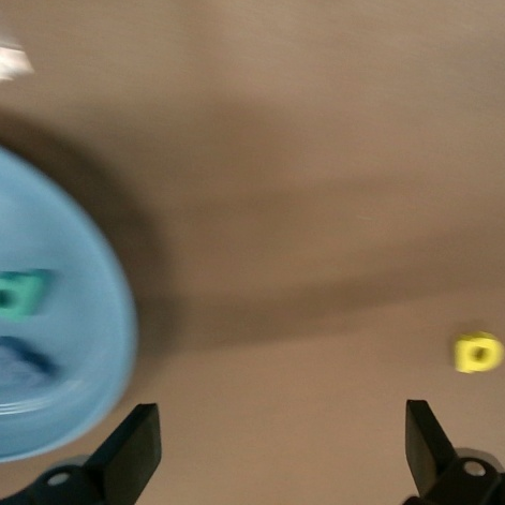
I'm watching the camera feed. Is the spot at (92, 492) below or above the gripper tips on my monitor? Below
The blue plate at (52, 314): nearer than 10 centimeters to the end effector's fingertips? Nope
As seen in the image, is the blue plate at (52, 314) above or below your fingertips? Above
